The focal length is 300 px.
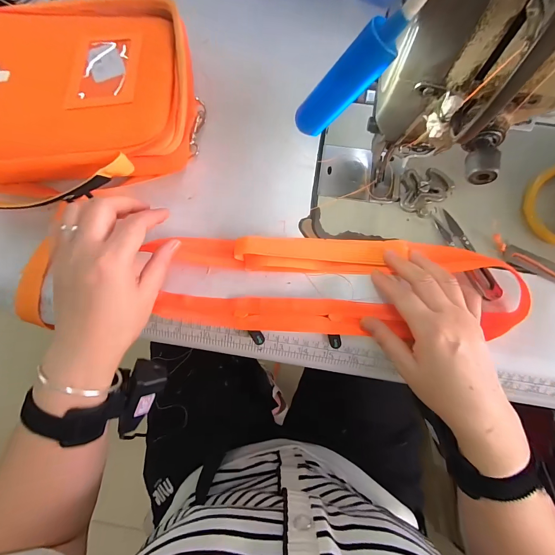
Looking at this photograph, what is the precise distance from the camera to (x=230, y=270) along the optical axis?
308 mm

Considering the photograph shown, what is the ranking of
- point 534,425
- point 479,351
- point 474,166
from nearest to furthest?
point 474,166
point 479,351
point 534,425

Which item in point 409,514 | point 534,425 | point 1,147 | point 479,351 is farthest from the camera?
point 534,425

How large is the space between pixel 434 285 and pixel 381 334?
6.3cm

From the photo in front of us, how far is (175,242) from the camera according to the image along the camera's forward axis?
270mm

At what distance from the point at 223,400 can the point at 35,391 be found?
30.3 cm

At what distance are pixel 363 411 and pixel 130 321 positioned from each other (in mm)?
344

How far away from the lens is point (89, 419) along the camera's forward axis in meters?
0.243

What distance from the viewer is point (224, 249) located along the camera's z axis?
0.311 meters

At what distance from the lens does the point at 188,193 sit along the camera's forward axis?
12.89 inches

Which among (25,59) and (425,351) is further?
(25,59)

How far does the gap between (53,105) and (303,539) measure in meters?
0.416

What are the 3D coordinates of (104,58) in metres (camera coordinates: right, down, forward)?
(-0.172, -0.218, 0.298)

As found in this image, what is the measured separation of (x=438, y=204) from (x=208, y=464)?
0.415 metres

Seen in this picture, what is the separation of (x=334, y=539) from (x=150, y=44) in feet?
1.517

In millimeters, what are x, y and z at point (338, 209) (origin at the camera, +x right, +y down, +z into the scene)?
(65, -73, 319)

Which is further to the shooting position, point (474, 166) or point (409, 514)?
point (409, 514)

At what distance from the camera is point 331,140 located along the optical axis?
347mm

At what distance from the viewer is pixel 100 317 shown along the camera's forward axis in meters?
0.221

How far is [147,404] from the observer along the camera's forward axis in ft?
0.944

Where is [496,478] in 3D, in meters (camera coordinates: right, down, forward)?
(0.168, 0.154, 0.230)

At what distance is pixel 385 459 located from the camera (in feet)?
1.386
